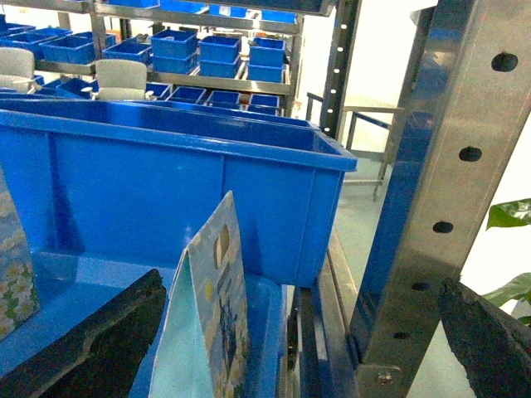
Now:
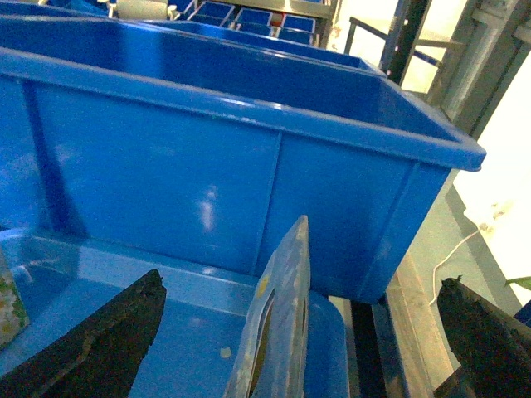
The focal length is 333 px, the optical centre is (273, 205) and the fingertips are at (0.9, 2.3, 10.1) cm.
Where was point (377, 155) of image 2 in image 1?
[290, 167]
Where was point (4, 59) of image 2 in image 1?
[29, 119]
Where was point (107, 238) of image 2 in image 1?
[101, 250]
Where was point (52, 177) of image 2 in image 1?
[62, 207]
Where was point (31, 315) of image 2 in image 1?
[41, 304]
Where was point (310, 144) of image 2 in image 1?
[244, 163]
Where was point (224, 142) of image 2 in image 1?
[185, 166]
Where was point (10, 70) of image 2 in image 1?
[36, 125]
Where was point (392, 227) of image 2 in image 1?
[310, 218]
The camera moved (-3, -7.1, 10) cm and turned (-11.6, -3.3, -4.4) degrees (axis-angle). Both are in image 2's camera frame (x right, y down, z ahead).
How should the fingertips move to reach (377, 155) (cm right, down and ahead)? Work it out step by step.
Match in image 1: (290, 167)
Lens distortion: small
Without the rotation = (290, 167) rotated by (11.6, 3.3, 4.4) degrees = (316, 98)
Shift in x = 316 - 377 = -61 px
Pixels from centre = 316 - 273 = 43 px
Depth = (focal length · move right - pixels from centre · move ahead) / shift = (333 · (-3) - 43 · 10) / (-61) = (-999 - 430) / (-61) = -1429 / (-61) = 23.4 cm
Right of the camera = (x - centre x) · depth / focal length = (377 - 273) · 23.4 / 333 = 7.3 cm
Down from the camera = (y - centre y) · depth / focal length = (155 - 205) · 23.4 / 333 = -3.5 cm
Offset = (right, down, depth) - fingertips = (7.3, -3.5, 23.4) - (0.9, 2.3, 10.1) = (6.4, -5.8, 13.3) cm
Between the fingers? no
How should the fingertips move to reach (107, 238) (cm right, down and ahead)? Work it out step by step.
Match in image 1: (101, 250)
Lens distortion: small
Without the rotation = (101, 250) rotated by (11.6, 3.3, 4.4) degrees = (125, 170)
Shift in y = 170 - 238 = -68 px
Pixels from centre = 170 - 205 = -35 px
Depth = (focal length · move down - pixels from centre · move ahead) / shift = (333 · (-7.1) - (-35) · 10) / (-68) = (-2364.3 - (-350)) / (-68) = -2014.3 / (-68) = 29.6 cm
Right of the camera ≈ -14.9 cm
Down from the camera ≈ 3.0 cm
Offset = (right, down, depth) - fingertips = (-14.9, 3.0, 29.6) - (0.9, 2.3, 10.1) = (-15.8, 0.7, 19.5) cm
Between the fingers? no
